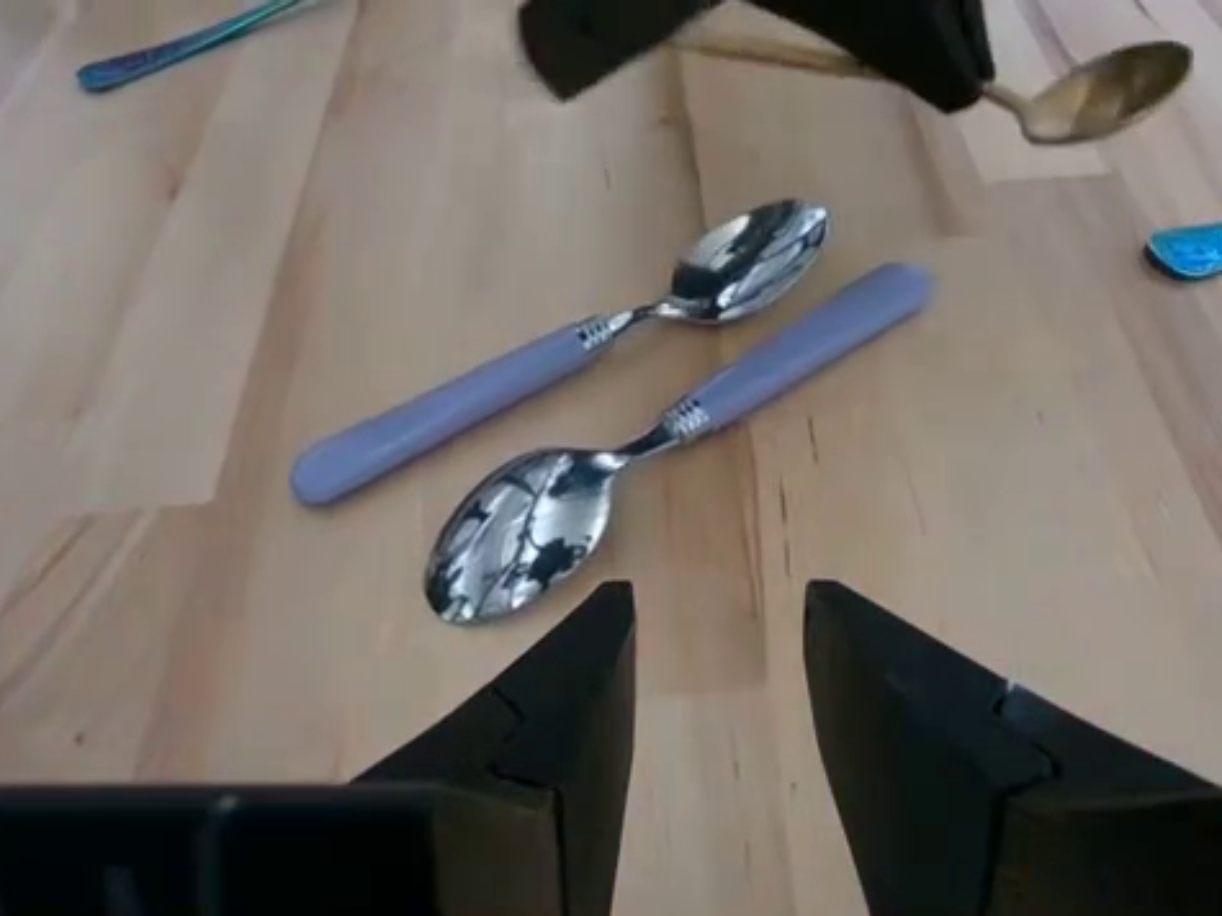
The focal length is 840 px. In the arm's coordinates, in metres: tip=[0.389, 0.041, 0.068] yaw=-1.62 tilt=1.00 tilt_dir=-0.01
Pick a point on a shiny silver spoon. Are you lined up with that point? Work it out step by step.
Shiny silver spoon: pixel (523, 528)
Spot straight below the gripper: (725, 788)
Gap right in the picture: about -0.047 m
Gap up in the picture: about 0.061 m
Picture right, in the arm's axes = (cos(yaw), sin(yaw)) = (cos(-1.62), sin(-1.62)) = (-0.049, -0.999)
Picture up, in the arm's axes = (-sin(yaw), cos(yaw)) = (0.999, -0.049)
Move = gap right * picture right + gap up * picture up = -0.047 * (-0.049, -0.999) + 0.061 * (0.999, -0.049) = (0.063, 0.044) m
Goal = tip + move = (0.389, 0.041) + (0.063, 0.044) = (0.452, 0.085) m
Distance to move = sqrt(0.063^2 + 0.044^2) = 0.077 m
Lined up (within 0.02 m)? 0.077 >= 0.02, so no
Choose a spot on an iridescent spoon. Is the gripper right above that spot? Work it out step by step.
Iridescent spoon: pixel (1192, 253)
Spot straight below the gripper: (725, 788)
Gap right in the picture: about 0.148 m
Gap up in the picture: about 0.150 m
Picture right, in the arm's axes = (cos(yaw), sin(yaw)) = (cos(-1.62), sin(-1.62)) = (-0.049, -0.999)
Picture up, in the arm's axes = (-sin(yaw), cos(yaw)) = (0.999, -0.049)
Move = gap right * picture right + gap up * picture up = 0.148 * (-0.049, -0.999) + 0.150 * (0.999, -0.049) = (0.143, -0.155) m
Goal = tip + move = (0.389, 0.041) + (0.143, -0.155) = (0.532, -0.114) m
Distance to move = sqrt(0.143^2 + (-0.155)^2) = 0.211 m
Lined up (within 0.02 m)? 0.211 >= 0.02, so no
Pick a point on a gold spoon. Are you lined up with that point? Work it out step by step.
Gold spoon: pixel (1117, 86)
Spot straight below the gripper: (725, 788)
Gap right in the picture: about 0.106 m
Gap up in the picture: about 0.151 m
Picture right, in the arm's axes = (cos(yaw), sin(yaw)) = (cos(-1.62), sin(-1.62)) = (-0.049, -0.999)
Picture up, in the arm's axes = (-sin(yaw), cos(yaw)) = (0.999, -0.049)
Move = gap right * picture right + gap up * picture up = 0.106 * (-0.049, -0.999) + 0.151 * (0.999, -0.049) = (0.146, -0.113) m
Goal = tip + move = (0.389, 0.041) + (0.146, -0.113) = (0.535, -0.072) m
Distance to move = sqrt(0.146^2 + (-0.113)^2) = 0.185 m
Lined up (within 0.02 m)? 0.185 >= 0.02, so no
